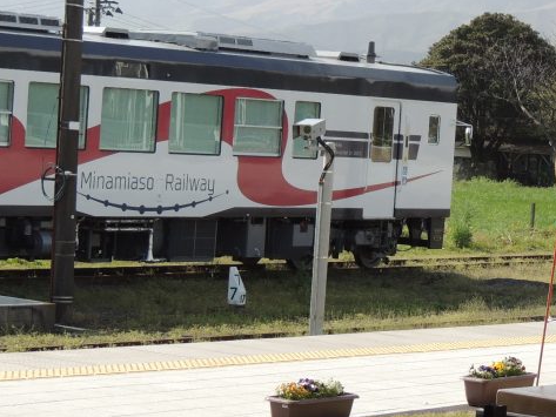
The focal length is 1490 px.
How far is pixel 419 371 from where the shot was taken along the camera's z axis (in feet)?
45.3

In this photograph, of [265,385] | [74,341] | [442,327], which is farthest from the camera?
[442,327]

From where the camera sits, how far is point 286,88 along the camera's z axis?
2204 centimetres

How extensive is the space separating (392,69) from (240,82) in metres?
3.25

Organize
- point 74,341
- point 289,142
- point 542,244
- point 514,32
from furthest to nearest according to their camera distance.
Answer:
point 514,32, point 542,244, point 289,142, point 74,341

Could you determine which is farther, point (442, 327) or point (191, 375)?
point (442, 327)

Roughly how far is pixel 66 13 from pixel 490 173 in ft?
131

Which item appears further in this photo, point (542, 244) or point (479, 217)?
point (479, 217)

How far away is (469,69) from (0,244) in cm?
3846

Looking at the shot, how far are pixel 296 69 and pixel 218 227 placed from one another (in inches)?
104

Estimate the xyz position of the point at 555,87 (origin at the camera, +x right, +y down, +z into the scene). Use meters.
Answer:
(10.06, -4.39, 53.49)

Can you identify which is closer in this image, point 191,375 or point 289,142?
point 191,375

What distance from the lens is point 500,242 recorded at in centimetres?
3043

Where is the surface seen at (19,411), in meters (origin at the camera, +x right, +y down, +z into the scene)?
(-1.85, 1.46, 10.82)

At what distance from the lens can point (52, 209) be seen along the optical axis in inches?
762

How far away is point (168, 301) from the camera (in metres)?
19.5

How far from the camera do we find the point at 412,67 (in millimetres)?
25011

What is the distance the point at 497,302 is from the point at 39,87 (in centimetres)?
705

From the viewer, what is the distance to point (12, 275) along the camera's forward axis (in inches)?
845

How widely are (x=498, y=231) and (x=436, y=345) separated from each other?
55.8ft

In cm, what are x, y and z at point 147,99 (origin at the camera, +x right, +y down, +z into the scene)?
(-179, -150, 2051)

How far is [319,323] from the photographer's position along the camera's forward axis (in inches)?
656

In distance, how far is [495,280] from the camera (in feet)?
78.1
